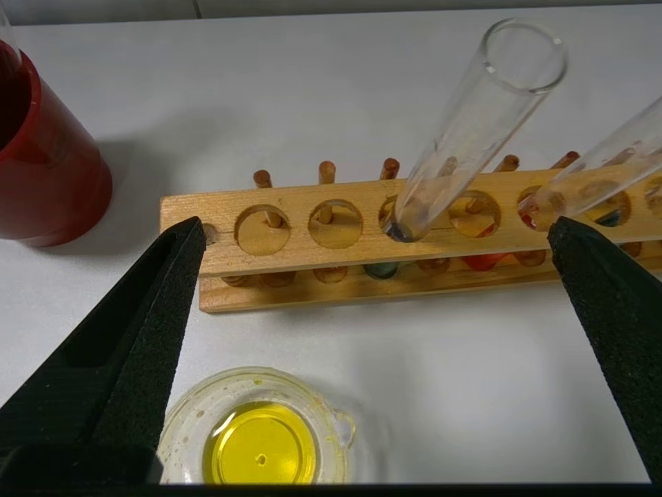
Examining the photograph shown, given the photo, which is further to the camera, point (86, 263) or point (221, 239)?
point (86, 263)

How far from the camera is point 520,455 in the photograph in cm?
24.0

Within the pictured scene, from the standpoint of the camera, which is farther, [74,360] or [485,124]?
[485,124]

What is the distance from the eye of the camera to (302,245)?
0.184m

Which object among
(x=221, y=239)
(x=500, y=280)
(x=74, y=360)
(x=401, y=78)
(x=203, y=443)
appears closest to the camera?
(x=74, y=360)

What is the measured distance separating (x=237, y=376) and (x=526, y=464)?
0.163m

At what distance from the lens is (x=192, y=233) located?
0.366 feet

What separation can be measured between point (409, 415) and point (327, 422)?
0.047 meters

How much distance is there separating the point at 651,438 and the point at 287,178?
243 mm

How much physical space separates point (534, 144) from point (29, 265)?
1.099ft

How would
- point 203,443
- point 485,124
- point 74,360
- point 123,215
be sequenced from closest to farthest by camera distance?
1. point 74,360
2. point 485,124
3. point 203,443
4. point 123,215

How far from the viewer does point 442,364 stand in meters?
0.256

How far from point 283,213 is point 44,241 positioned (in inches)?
6.52

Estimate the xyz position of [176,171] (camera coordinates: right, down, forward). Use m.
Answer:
(-0.100, -0.050, 0.292)

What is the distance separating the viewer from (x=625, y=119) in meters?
0.311

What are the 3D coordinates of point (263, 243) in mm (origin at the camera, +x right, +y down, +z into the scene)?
(-28, -2, 188)

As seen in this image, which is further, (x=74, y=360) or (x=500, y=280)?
(x=500, y=280)

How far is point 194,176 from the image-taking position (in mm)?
291

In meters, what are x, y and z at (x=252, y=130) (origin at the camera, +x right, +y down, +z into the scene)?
(-0.053, -0.080, 0.303)

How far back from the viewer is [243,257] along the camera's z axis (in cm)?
18.1

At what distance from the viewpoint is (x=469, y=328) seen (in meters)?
0.264

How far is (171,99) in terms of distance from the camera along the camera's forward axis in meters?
0.310

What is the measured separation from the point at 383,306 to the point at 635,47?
0.942 ft
